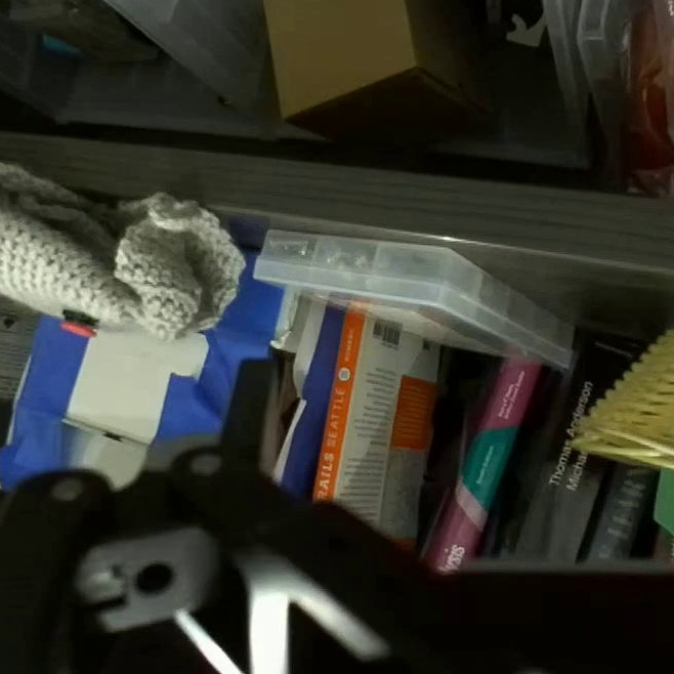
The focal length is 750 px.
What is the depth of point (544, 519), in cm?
40.6
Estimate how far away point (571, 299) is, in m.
0.336
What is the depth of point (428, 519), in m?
0.495
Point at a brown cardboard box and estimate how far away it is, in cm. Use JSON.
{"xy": [370, 25], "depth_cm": 46.1}
